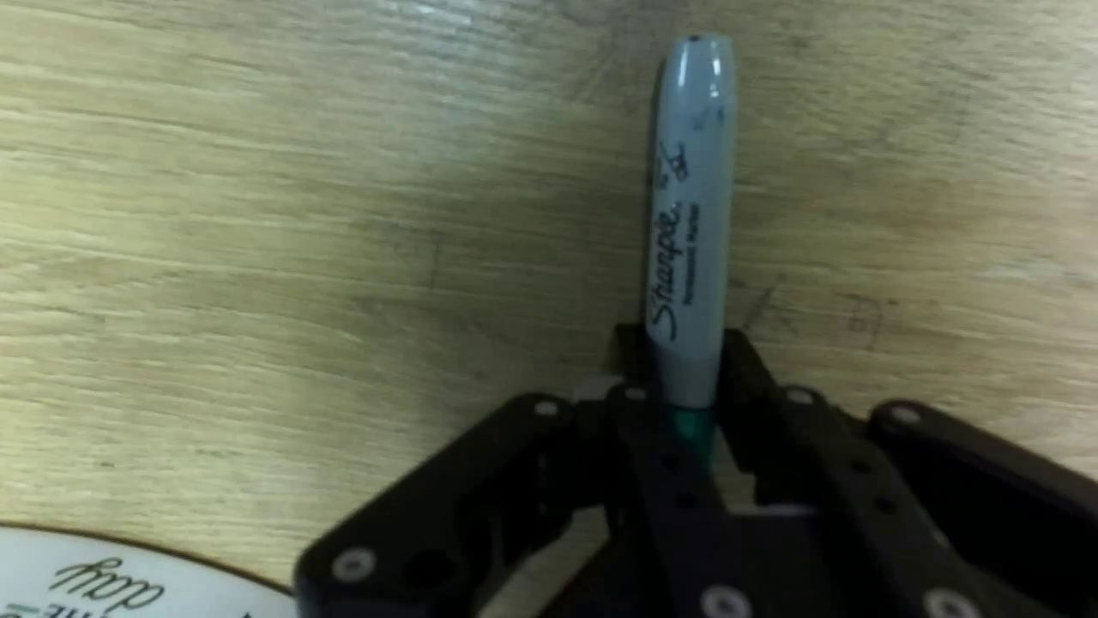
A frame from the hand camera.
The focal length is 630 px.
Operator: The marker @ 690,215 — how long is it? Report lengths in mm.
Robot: about 86mm
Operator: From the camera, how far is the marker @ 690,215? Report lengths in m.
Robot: about 0.143m
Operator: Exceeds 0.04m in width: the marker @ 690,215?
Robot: no
